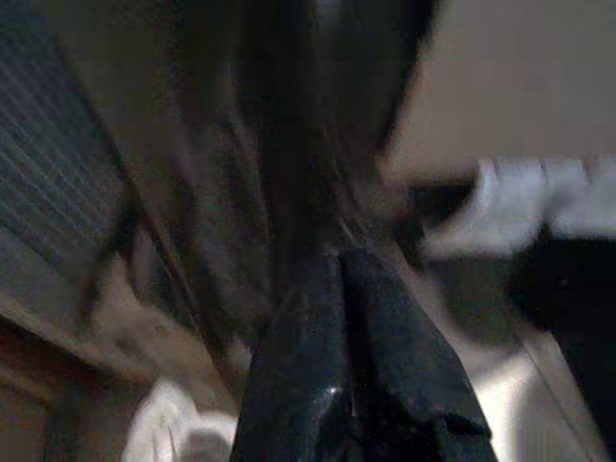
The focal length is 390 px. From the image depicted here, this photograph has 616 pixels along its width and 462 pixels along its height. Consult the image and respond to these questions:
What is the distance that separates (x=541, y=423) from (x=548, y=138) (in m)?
0.66

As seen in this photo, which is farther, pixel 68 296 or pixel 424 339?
pixel 68 296

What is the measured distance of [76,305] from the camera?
486 mm

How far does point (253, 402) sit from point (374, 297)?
0.03 meters

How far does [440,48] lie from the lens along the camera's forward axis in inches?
6.18

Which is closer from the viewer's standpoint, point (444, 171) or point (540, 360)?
point (444, 171)

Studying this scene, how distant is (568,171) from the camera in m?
0.23

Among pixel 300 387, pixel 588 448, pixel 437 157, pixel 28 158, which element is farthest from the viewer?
pixel 588 448

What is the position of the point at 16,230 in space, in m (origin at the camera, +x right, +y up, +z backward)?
(-0.327, 0.000, -0.427)

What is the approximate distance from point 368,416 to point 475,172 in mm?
184

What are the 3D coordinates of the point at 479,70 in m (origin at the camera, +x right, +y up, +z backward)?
(0.074, 0.070, -0.168)

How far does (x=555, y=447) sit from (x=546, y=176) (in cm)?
64.2

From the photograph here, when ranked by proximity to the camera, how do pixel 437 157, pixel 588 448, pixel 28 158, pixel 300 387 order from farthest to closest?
pixel 588 448 → pixel 28 158 → pixel 437 157 → pixel 300 387

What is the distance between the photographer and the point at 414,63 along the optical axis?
16.6 centimetres

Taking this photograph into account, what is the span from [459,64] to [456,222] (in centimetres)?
10.1

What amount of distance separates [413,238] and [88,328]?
42.4cm

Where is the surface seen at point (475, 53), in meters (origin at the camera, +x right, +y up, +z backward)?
(0.069, 0.074, -0.162)

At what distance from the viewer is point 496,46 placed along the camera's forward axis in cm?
16.1

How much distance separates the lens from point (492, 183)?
8.56 inches

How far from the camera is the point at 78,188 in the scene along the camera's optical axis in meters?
0.52

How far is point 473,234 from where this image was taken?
243mm

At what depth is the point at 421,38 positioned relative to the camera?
0.16 meters

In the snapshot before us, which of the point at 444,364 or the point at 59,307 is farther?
the point at 59,307
